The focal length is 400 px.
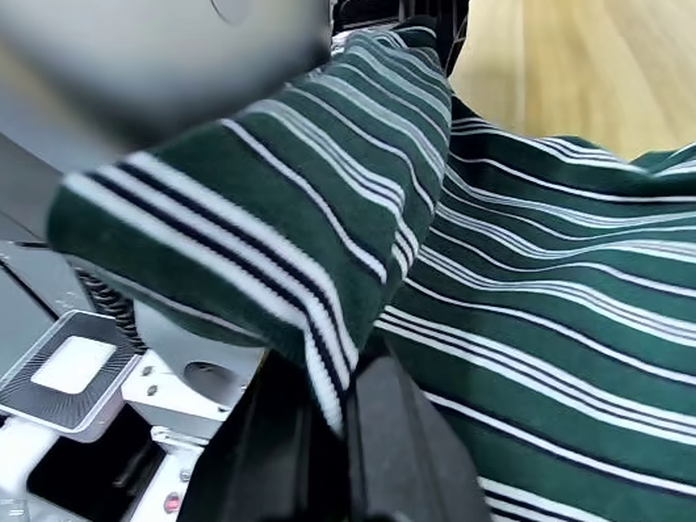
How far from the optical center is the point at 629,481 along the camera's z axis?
100mm

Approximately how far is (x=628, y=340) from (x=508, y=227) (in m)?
0.071

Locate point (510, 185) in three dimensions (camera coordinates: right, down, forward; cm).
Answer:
(8.2, -3.8, 20.5)

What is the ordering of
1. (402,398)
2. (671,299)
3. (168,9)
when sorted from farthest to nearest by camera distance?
(671,299) > (168,9) > (402,398)

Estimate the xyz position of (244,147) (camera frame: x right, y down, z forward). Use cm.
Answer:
(-2.0, -2.1, 7.7)

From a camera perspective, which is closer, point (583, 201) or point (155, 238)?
point (155, 238)

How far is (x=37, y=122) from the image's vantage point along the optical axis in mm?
80

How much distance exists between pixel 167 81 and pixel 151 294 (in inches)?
2.09

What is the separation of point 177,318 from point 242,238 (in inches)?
0.76

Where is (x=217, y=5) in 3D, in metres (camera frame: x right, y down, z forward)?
(-0.032, -0.063, 0.104)

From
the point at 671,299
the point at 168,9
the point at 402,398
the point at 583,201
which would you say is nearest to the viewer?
the point at 402,398

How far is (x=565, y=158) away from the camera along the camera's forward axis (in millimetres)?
201

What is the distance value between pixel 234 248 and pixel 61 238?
34mm

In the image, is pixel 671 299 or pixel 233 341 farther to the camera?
pixel 671 299

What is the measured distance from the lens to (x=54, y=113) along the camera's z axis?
0.081 m

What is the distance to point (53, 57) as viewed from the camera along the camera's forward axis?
7.4 centimetres

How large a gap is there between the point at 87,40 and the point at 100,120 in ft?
0.050

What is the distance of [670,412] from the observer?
11.1cm

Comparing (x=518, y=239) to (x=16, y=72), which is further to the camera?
(x=518, y=239)

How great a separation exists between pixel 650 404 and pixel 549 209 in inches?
3.92

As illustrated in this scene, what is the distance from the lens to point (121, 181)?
71mm

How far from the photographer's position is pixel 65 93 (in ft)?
0.262

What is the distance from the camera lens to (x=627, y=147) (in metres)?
0.241
